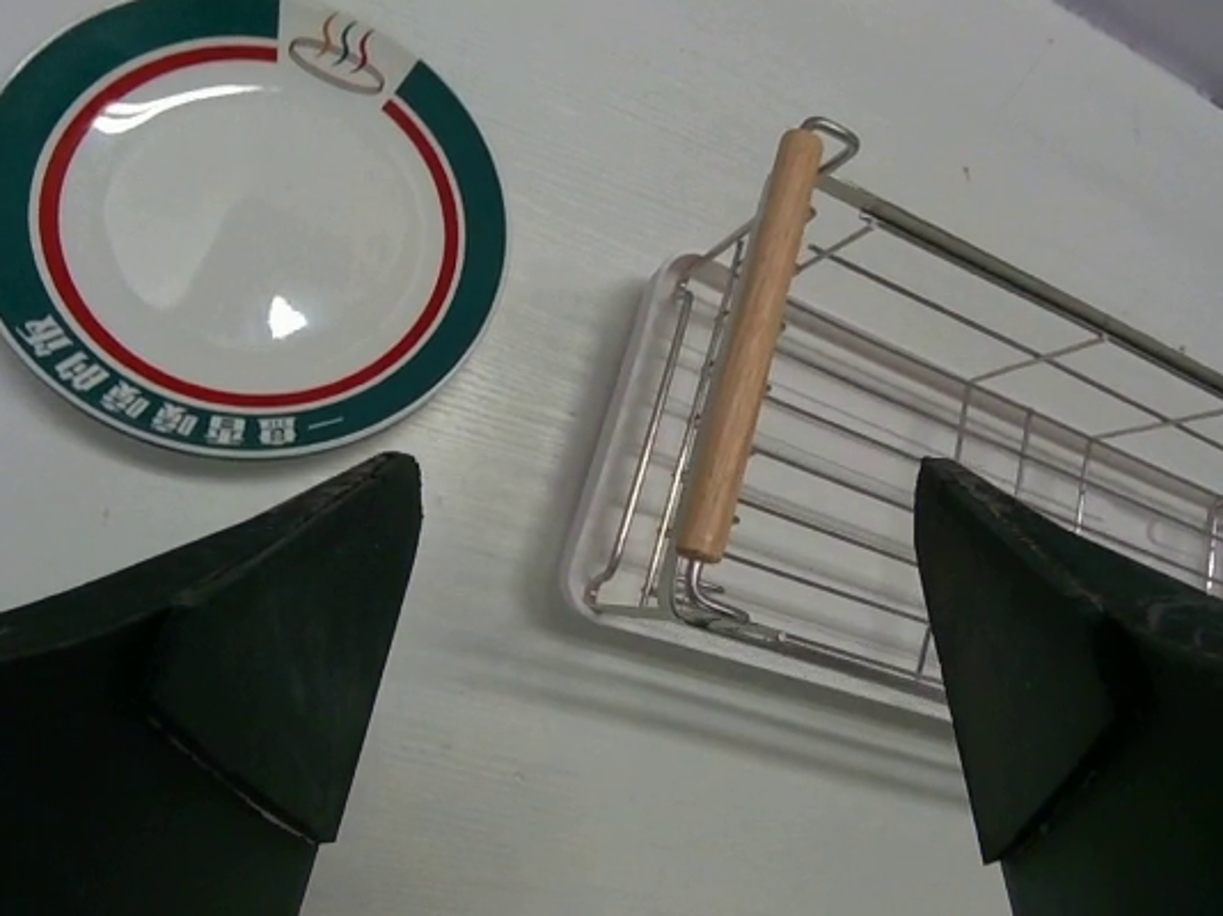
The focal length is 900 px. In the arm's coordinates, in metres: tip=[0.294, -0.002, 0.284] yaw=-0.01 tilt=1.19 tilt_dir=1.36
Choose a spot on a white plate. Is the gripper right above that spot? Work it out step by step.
White plate: pixel (241, 204)
Spot straight below the gripper: (410, 561)
Gap right in the picture: about -0.083 m
Gap up in the picture: about 0.144 m
Picture right, in the arm's axes = (cos(yaw), sin(yaw)) = (cos(-0.01), sin(-0.01)) = (1.000, -0.010)
Picture up, in the arm's axes = (-sin(yaw), cos(yaw)) = (0.010, 1.000)
Move = gap right * picture right + gap up * picture up = -0.083 * (1.000, -0.010) + 0.144 * (0.010, 1.000) = (-0.082, 0.145) m
Target = tip + move = (0.294, -0.002) + (-0.082, 0.145) = (0.212, 0.143) m
Distance to move = sqrt((-0.082)^2 + 0.145^2) = 0.167 m
Lined up (within 0.02 m)? 0.167 >= 0.02, so no
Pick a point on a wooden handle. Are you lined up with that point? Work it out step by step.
Wooden handle: pixel (729, 417)
Spot straight below the gripper: (410, 561)
Gap right in the picture: about 0.060 m
Gap up in the picture: about 0.034 m
Picture right, in the arm's axes = (cos(yaw), sin(yaw)) = (cos(-0.01), sin(-0.01)) = (1.000, -0.010)
Picture up, in the arm's axes = (-sin(yaw), cos(yaw)) = (0.010, 1.000)
Move = gap right * picture right + gap up * picture up = 0.060 * (1.000, -0.010) + 0.034 * (0.010, 1.000) = (0.060, 0.033) m
Target = tip + move = (0.294, -0.002) + (0.060, 0.033) = (0.354, 0.031) m
Distance to move = sqrt(0.060^2 + 0.033^2) = 0.068 m
Lined up (within 0.02 m)? 0.068 >= 0.02, so no
